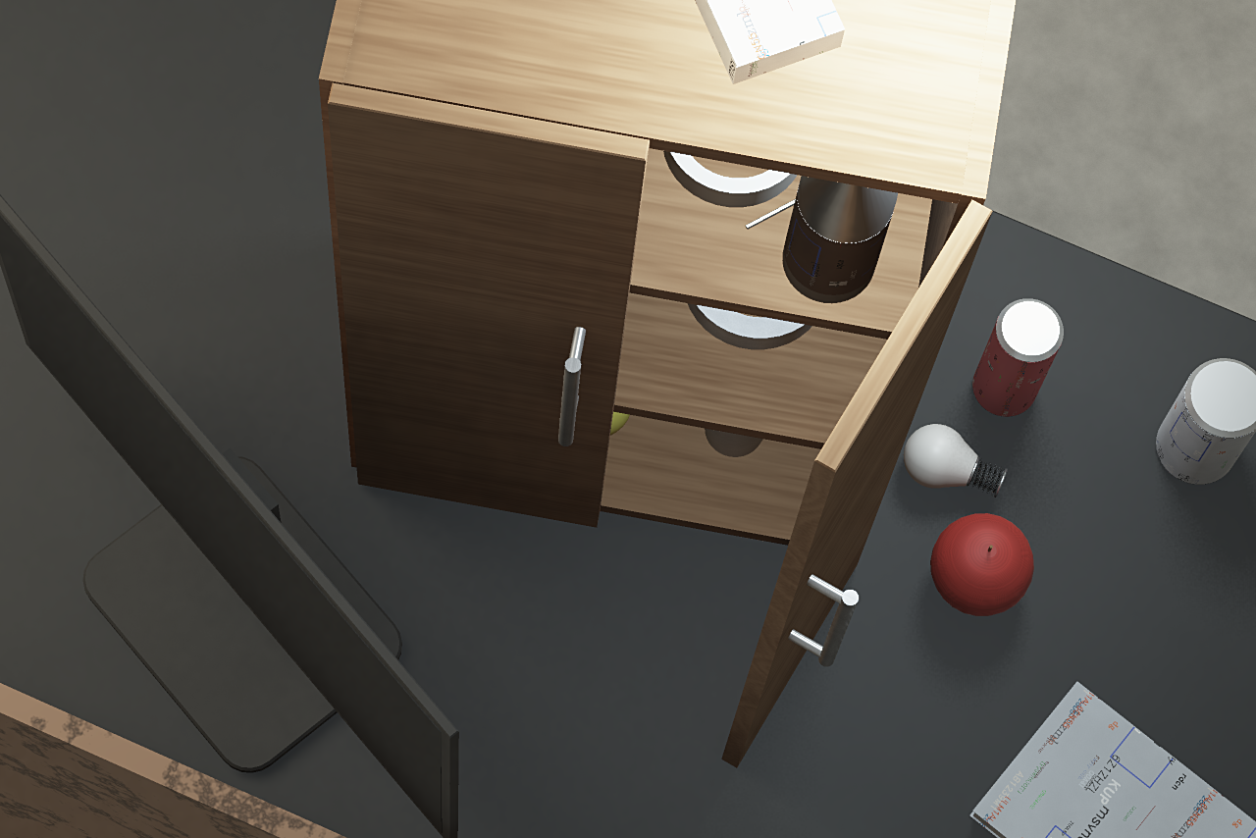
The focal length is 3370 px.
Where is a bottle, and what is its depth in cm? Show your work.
Location: (835, 238)
Edge pixels: (788, 230), (880, 253)
Size in pixels = sqrt((880 - 788)^2 + (253 - 230)^2) = 95 px
Physical size ≈ 6.1 cm
Depth = focal length * physical size / size in pixels = 3370 * 6.1 / 95 = 216.4 cm
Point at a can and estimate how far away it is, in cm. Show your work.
Location: (1018, 357)
Edge pixels: (987, 343), (1047, 371)
Size in pixels = sqrt((1047 - 987)^2 + (371 - 343)^2) = 66 px
Physical size ≈ 5.2 cm
Depth = focal length * physical size / size in pixels = 3370 * 5.2 / 66 = 265.5 cm
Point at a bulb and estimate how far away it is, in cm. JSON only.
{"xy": [948, 461], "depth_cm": 267.3}
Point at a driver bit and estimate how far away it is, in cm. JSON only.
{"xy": [769, 215], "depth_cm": 225.9}
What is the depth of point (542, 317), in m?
2.282
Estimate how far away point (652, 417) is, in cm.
247.1
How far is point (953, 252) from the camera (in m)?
2.005
